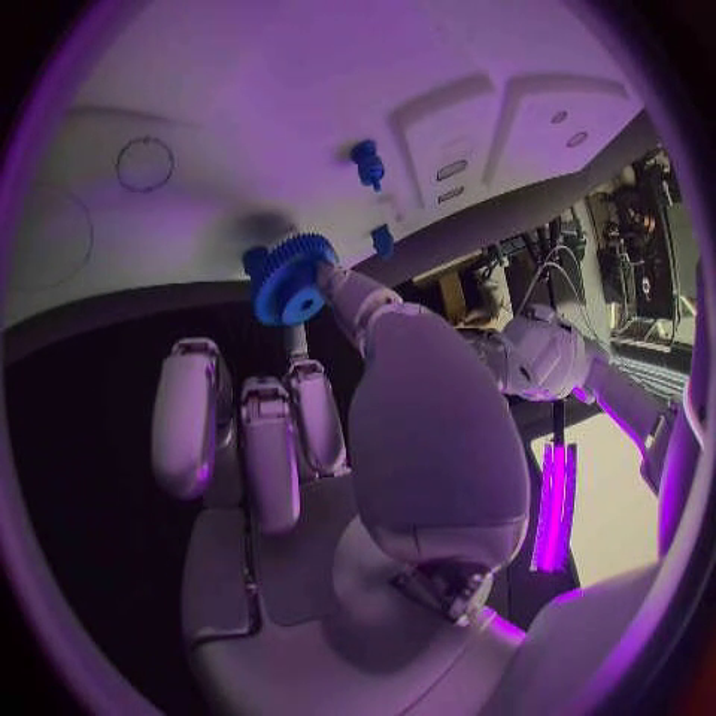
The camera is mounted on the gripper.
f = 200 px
### How far away does the surface at column 185, row 258 sit from the point where this was shot? Use inches. Roughly is fine.
The surface at column 185, row 258 sits 4 inches from the camera.

### How far away does the surface at column 206, row 220 sit from the point where this was shot? Use inches. Roughly is fine.
The surface at column 206, row 220 sits 3 inches from the camera.

### How far away does the surface at column 410, row 169 sit from the point where this was shot? Use inches. Roughly is fine.
The surface at column 410, row 169 sits 4 inches from the camera.

### How far away does the surface at column 243, row 248 sit from the point where this was shot? Use inches. Roughly is fine.
The surface at column 243, row 248 sits 5 inches from the camera.

